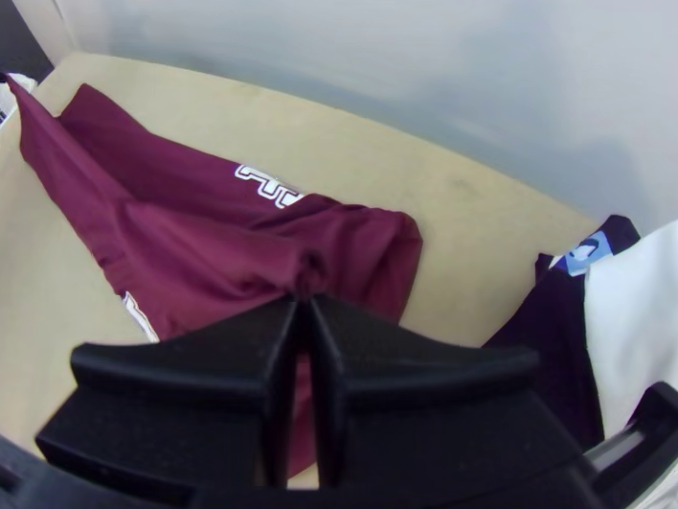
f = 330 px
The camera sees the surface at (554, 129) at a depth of 15 inches.
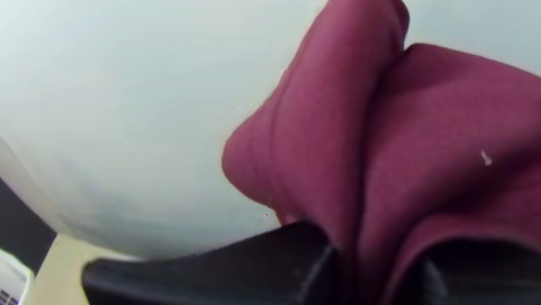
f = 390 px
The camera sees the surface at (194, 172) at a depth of 23 inches.
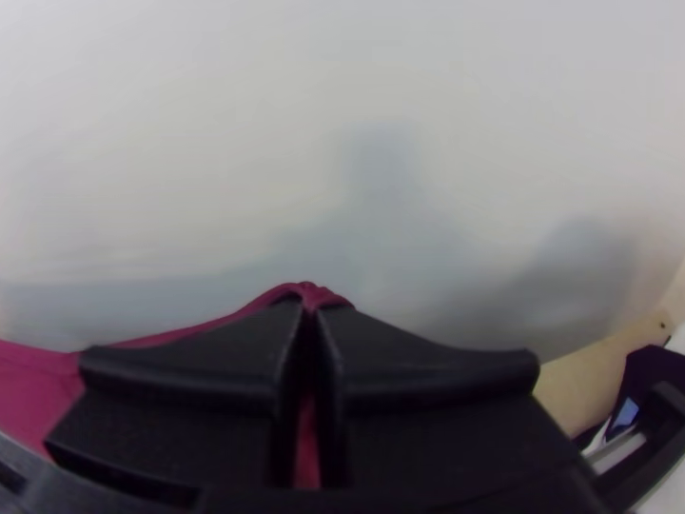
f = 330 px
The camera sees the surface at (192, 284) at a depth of 13 inches.
